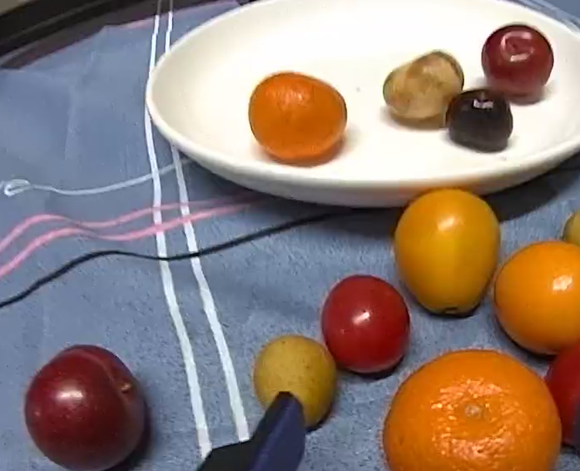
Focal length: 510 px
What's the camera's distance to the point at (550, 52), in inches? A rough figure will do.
It's roughly 9 in from the lens.

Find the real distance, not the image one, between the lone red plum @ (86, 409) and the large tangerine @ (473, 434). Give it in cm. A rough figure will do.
It comes to 10 cm.

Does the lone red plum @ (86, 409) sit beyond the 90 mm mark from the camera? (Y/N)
Y

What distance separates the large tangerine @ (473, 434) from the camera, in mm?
I'd say 104 mm.

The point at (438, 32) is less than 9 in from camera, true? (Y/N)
N

